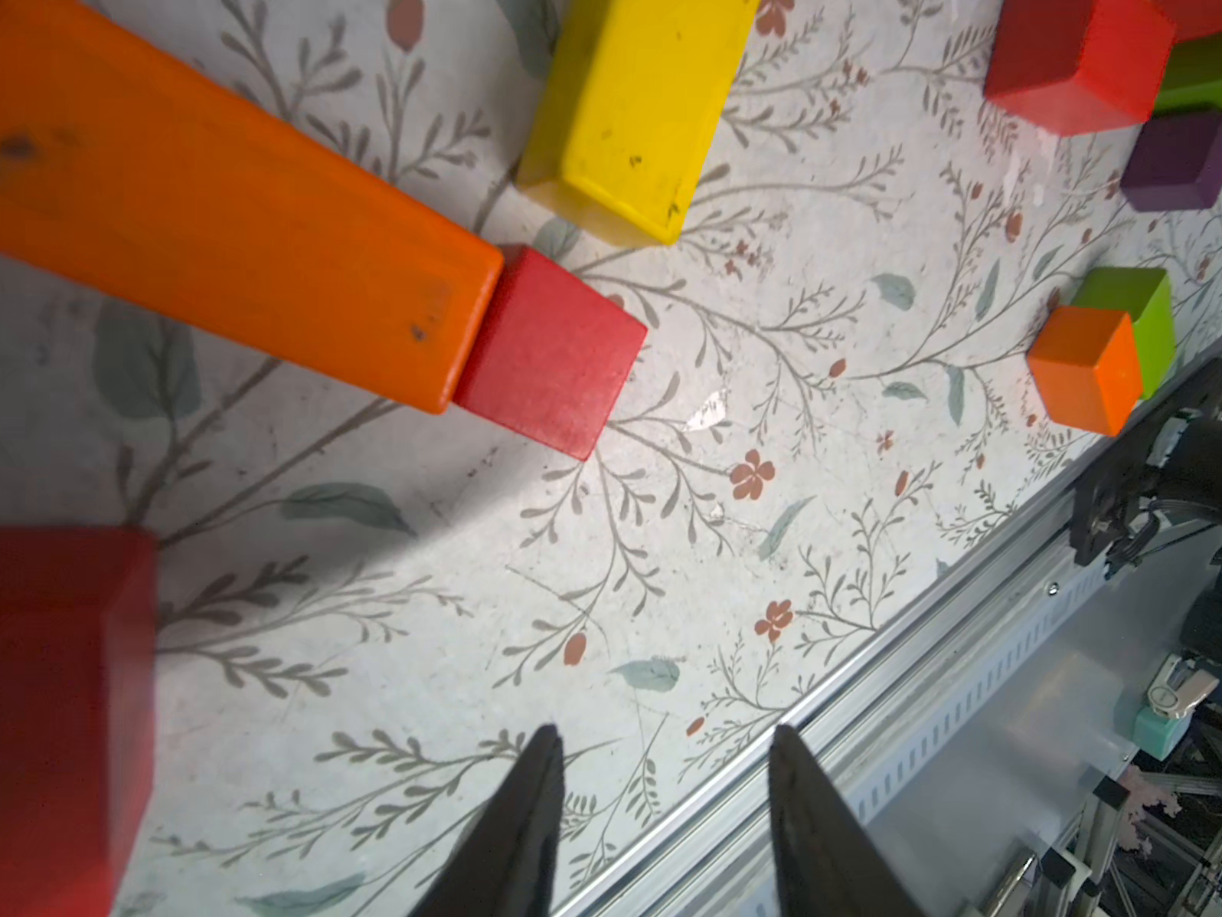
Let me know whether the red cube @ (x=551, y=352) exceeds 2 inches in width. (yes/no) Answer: No
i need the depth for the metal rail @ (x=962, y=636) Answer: 12 inches
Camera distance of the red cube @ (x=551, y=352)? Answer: 4 inches
